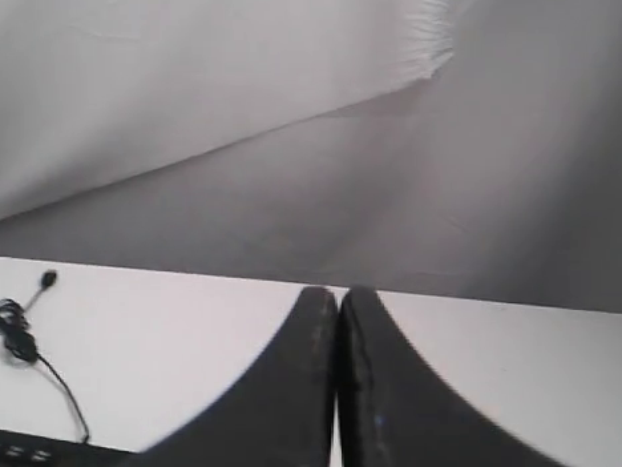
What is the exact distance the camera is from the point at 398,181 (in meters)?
0.934

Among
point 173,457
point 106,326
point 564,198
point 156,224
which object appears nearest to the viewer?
point 173,457

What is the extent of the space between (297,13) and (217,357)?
460mm

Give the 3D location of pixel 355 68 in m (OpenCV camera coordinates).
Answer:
(0.060, -0.222, 0.866)

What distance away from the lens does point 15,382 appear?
1.925 ft

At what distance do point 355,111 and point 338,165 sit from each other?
0.085m

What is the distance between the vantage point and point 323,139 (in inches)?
36.15

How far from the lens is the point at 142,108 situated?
0.919m

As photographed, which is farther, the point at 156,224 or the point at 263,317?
the point at 156,224

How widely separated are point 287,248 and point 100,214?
0.287 meters

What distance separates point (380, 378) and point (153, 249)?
972mm

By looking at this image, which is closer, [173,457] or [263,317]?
[173,457]

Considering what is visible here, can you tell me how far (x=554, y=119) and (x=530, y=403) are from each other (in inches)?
16.93

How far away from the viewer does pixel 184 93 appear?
90.5 cm

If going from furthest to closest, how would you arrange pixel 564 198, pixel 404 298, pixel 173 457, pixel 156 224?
pixel 156 224, pixel 564 198, pixel 404 298, pixel 173 457

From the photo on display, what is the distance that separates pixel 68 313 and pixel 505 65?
603 millimetres

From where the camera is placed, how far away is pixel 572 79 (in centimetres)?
83.5

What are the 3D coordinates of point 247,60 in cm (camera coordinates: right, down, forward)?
(-8.6, -23.4, 87.6)

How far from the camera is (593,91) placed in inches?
33.02

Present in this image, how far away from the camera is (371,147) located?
3.003 feet

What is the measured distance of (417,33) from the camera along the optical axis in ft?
2.738

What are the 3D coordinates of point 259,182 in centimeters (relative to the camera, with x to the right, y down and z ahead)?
(-7.5, -7.4, 95.8)

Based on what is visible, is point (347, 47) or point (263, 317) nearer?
point (263, 317)
